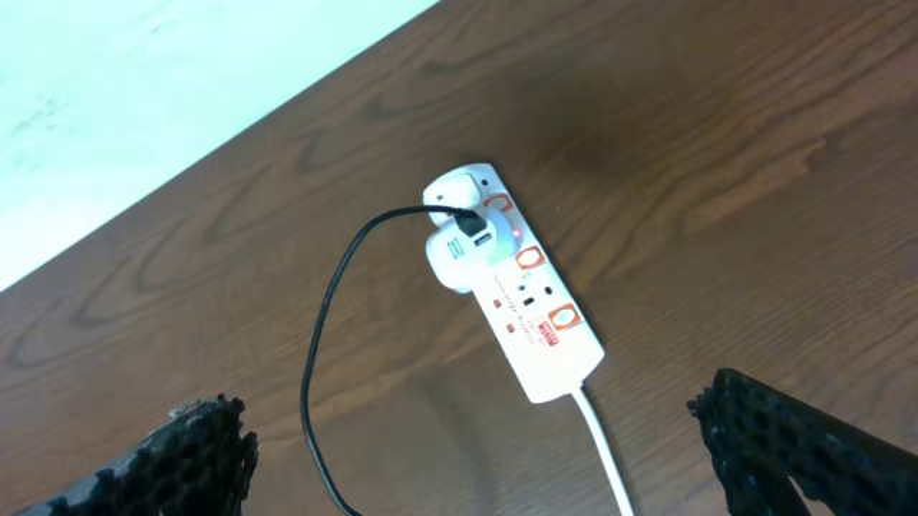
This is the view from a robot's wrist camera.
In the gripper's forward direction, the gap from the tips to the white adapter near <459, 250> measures 25 centimetres.
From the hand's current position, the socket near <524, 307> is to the right.
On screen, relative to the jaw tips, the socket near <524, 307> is higher.
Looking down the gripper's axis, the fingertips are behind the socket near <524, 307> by 24 centimetres.
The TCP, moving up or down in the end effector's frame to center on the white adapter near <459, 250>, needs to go 7 centimetres down.
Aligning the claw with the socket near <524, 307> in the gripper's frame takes 5 centimetres right and 11 centimetres down.
